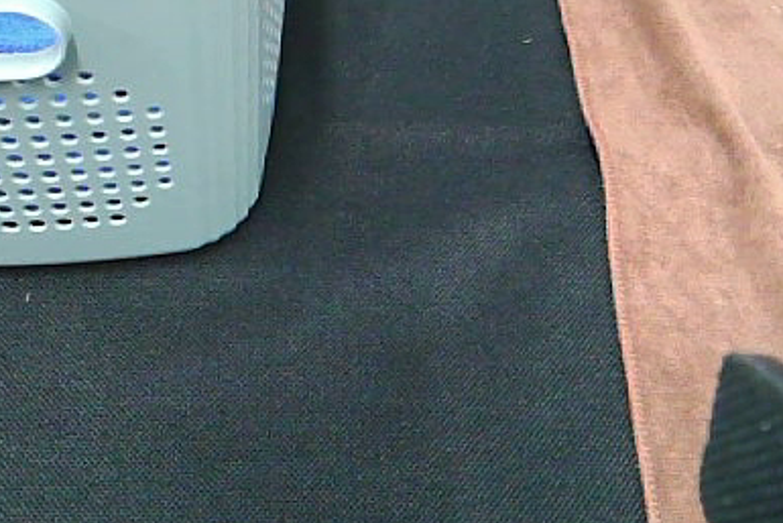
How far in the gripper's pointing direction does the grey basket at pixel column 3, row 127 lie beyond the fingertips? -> 9 in.
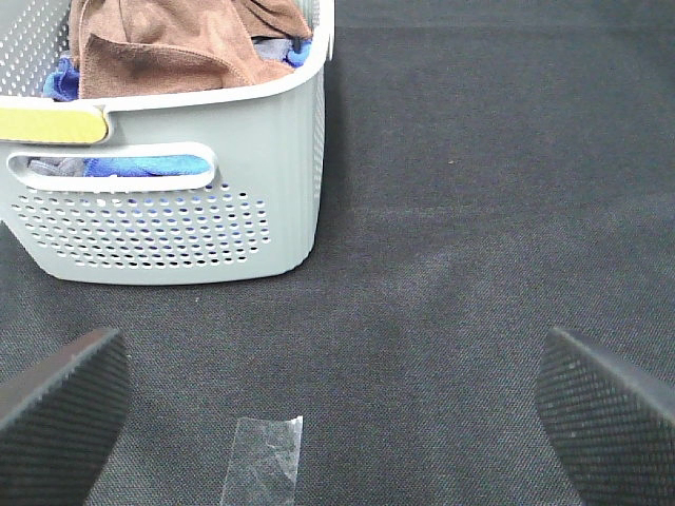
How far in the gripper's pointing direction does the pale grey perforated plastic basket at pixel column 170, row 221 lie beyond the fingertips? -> 9 in.
